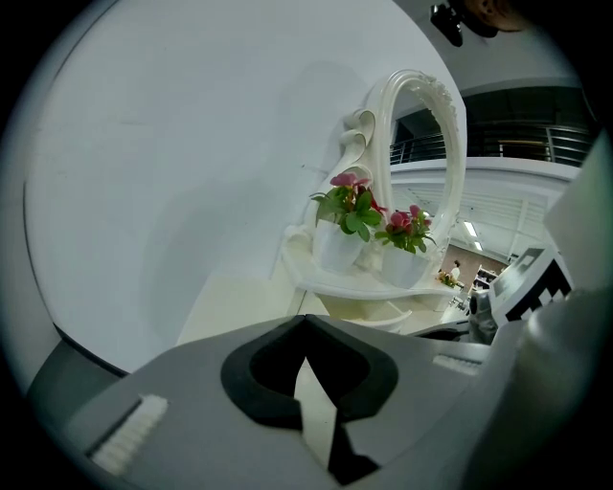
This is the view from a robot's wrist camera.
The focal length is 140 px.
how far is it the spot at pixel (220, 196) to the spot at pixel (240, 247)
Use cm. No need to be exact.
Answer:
About 10 centimetres, straight-line.
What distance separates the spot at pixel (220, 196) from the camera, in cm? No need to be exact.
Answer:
Around 23 centimetres.
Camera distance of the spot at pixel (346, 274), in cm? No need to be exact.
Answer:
About 22 centimetres from the camera.
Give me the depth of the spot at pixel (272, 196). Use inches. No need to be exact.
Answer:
The spot at pixel (272, 196) sits about 10 inches away.
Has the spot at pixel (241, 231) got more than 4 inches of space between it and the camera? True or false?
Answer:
True
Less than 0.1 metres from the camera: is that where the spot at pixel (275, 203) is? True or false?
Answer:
False
